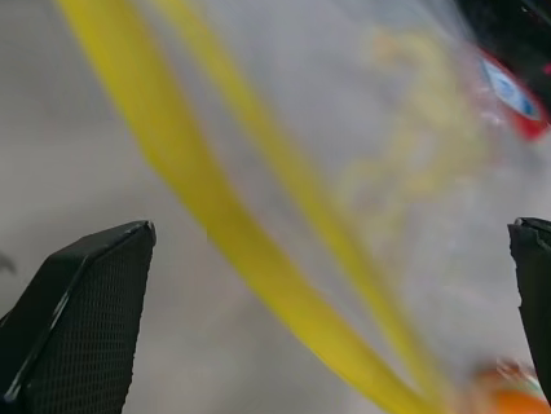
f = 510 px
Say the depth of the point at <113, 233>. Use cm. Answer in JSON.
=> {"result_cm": 9.3}
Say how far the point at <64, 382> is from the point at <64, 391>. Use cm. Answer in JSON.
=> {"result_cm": 0.1}
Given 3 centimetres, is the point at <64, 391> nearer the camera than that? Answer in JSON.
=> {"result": false}
